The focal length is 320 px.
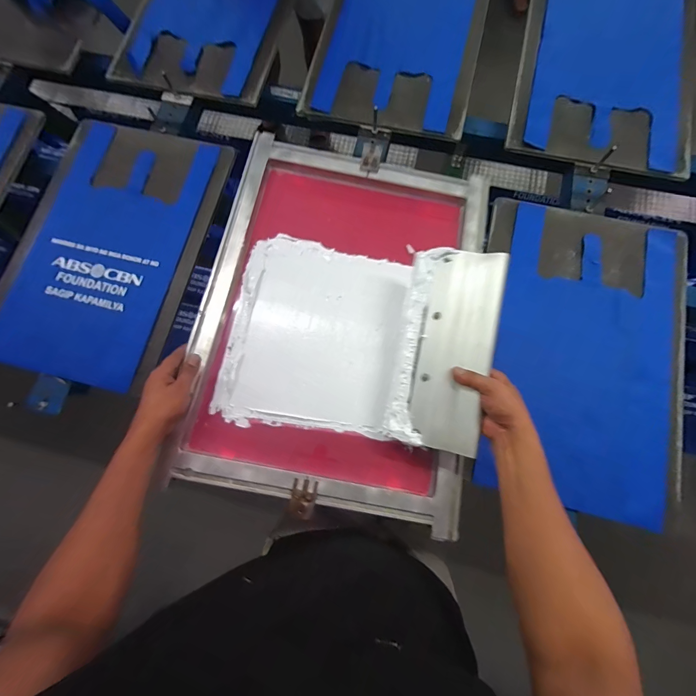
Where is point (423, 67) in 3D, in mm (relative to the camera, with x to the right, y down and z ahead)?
(185, -684, 785)

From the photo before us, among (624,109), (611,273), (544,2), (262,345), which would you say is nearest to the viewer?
(262,345)

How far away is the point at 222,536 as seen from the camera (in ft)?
2.741

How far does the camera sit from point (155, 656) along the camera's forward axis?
25.2cm

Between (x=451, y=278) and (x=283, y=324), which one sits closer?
(x=451, y=278)

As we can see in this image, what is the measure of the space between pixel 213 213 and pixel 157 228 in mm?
181

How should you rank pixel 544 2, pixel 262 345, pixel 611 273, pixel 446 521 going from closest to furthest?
pixel 446 521, pixel 262 345, pixel 611 273, pixel 544 2

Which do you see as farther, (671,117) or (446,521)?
(671,117)

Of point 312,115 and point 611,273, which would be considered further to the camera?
point 312,115

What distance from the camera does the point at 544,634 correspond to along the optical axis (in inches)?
12.55

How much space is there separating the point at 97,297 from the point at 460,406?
30.80 inches

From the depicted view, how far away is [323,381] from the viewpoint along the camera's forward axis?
1.866 ft

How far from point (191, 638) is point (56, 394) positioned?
0.643 meters

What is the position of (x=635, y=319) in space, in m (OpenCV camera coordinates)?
(0.572, -0.057, 0.640)

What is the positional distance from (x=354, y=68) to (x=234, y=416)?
2.832ft

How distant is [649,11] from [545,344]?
913 mm

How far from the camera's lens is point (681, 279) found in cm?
65.6

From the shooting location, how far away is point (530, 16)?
0.819 metres

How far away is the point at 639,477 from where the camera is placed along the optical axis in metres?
0.576

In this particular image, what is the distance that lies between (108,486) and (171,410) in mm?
114

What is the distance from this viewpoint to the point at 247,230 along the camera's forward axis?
0.608m

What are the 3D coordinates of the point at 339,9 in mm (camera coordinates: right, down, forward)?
(-21, -846, 807)

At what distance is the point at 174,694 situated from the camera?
0.249 metres
